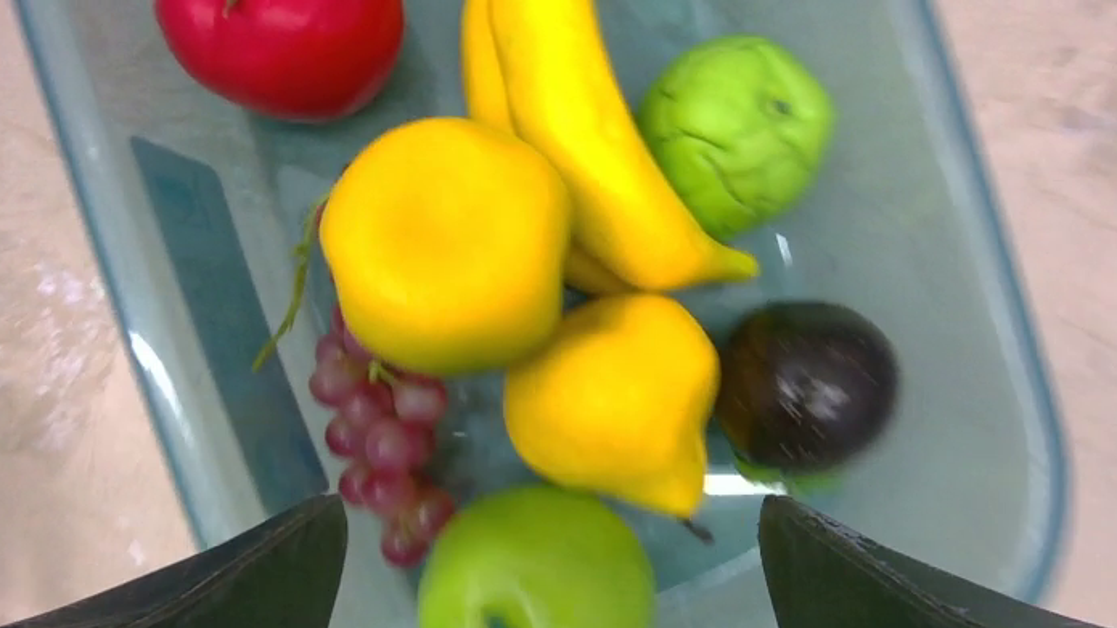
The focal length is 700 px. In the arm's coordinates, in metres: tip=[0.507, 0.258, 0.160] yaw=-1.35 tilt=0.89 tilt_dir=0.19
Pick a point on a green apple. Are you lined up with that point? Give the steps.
Green apple: pixel (535, 582)
Where the gripper would land, going straight down: (545, 493)
Error right in the picture ~ -0.004 m
Error up in the picture ~ -0.026 m
Picture right, in the arm's axes = (cos(yaw), sin(yaw)) = (cos(-1.35), sin(-1.35)) = (0.219, -0.976)
Picture up, in the arm's axes = (-sin(yaw), cos(yaw)) = (0.976, 0.219)
Move = error right * picture right + error up * picture up = -0.004 * (0.219, -0.976) + (-0.026) * (0.976, 0.219) = (-0.026, -0.002) m
Goal = tip + move = (0.507, 0.258) + (-0.026, -0.002) = (0.481, 0.256) m
Distance to move = sqrt((-0.026)**2 + (-0.002)**2) = 0.026 m
Lined up (within 0.02 m)? 0.026 >= 0.02, so no
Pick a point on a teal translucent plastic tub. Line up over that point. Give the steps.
Teal translucent plastic tub: pixel (200, 177)
Where the gripper would land, going straight down: (545, 493)
Error right in the picture ~ -0.117 m
Error up in the picture ~ 0.106 m
Picture right, in the arm's axes = (cos(yaw), sin(yaw)) = (cos(-1.35), sin(-1.35)) = (0.219, -0.976)
Picture up, in the arm's axes = (-sin(yaw), cos(yaw)) = (0.976, 0.219)
Move = error right * picture right + error up * picture up = -0.117 * (0.219, -0.976) + 0.106 * (0.976, 0.219) = (0.078, 0.137) m
Goal = tip + move = (0.507, 0.258) + (0.078, 0.137) = (0.585, 0.395) m
Distance to move = sqrt(0.078**2 + 0.137**2) = 0.158 m
Already lined up (within 0.02 m)? 0.158 >= 0.02, so no
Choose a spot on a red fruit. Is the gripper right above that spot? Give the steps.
Red fruit: pixel (294, 57)
Where the gripper would land, going straight down: (545, 493)
Error right in the picture ~ -0.081 m
Error up in the picture ~ 0.139 m
Picture right, in the arm's axes = (cos(yaw), sin(yaw)) = (cos(-1.35), sin(-1.35)) = (0.219, -0.976)
Picture up, in the arm's axes = (-sin(yaw), cos(yaw)) = (0.976, 0.219)
Move = error right * picture right + error up * picture up = -0.081 * (0.219, -0.976) + 0.139 * (0.976, 0.219) = (0.118, 0.109) m
Goal = tip + move = (0.507, 0.258) + (0.118, 0.109) = (0.625, 0.367) m
Distance to move = sqrt(0.118**2 + 0.109**2) = 0.161 m
Lined up (within 0.02 m)? 0.161 >= 0.02, so no
